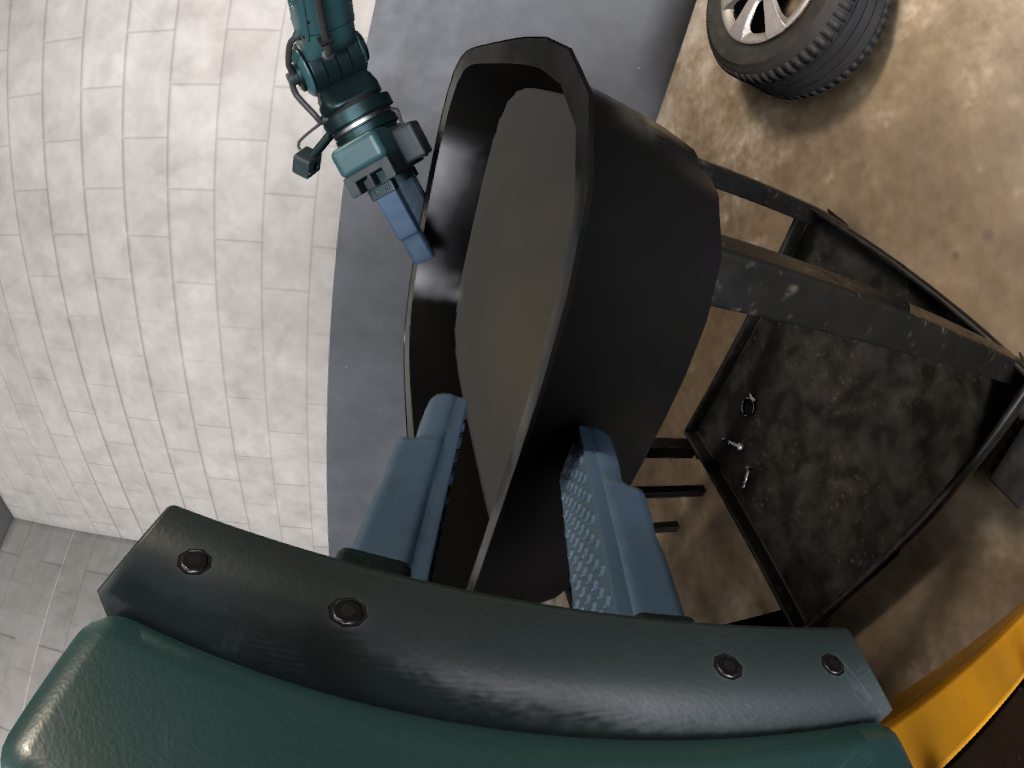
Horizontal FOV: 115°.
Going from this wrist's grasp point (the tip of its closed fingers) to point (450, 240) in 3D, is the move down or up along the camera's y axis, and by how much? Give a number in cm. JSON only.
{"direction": "up", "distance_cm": 15.7}

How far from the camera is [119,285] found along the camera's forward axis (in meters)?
1.68

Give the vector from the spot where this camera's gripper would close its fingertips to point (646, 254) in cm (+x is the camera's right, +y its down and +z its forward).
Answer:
(3.7, -5.3, -1.4)

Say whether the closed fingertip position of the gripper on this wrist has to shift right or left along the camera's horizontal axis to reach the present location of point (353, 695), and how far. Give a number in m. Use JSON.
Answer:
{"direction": "left", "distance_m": 0.018}

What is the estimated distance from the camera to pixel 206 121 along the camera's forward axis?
1404mm

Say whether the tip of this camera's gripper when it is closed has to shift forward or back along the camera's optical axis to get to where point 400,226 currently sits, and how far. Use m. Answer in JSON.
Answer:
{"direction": "forward", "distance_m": 0.290}

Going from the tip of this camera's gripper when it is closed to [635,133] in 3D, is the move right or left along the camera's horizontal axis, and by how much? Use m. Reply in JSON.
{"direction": "right", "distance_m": 0.037}

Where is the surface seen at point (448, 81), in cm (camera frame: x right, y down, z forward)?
(-21.7, -103.3, 152.3)

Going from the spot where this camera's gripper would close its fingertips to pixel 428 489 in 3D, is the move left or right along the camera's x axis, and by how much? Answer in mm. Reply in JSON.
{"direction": "left", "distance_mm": 18}

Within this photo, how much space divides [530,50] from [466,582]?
0.917 ft

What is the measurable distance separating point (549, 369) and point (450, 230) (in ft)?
1.27

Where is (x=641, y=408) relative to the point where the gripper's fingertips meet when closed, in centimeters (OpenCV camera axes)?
(4.3, -0.8, 1.8)

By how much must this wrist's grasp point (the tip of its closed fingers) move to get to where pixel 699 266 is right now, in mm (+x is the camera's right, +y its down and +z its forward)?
(58, -54, -2)

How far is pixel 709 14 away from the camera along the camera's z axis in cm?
110.7

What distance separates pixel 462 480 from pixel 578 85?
29.6cm

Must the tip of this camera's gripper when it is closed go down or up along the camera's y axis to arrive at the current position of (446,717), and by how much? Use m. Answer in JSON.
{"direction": "down", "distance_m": 0.019}

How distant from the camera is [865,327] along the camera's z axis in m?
0.35

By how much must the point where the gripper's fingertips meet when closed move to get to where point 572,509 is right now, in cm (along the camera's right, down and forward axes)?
(1.5, 1.6, -2.1)

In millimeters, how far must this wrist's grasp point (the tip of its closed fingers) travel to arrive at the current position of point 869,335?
367

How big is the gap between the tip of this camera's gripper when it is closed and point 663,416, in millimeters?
61
